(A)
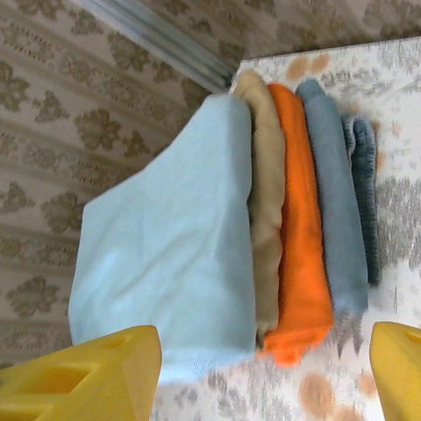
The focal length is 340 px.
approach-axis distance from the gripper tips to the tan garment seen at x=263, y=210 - 0.20 m
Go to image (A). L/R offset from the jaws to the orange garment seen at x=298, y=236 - 0.03 m right
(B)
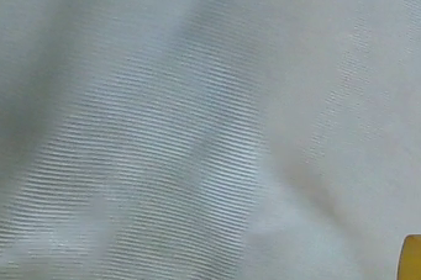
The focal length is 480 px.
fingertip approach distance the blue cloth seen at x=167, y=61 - 0.09 m
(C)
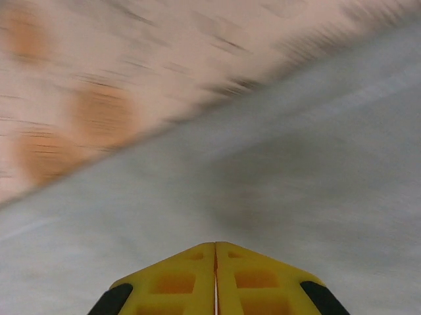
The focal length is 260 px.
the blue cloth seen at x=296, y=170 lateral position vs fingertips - 0.03 m right
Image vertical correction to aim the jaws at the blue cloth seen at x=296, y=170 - up
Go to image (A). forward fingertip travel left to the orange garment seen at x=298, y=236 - 0.19 m
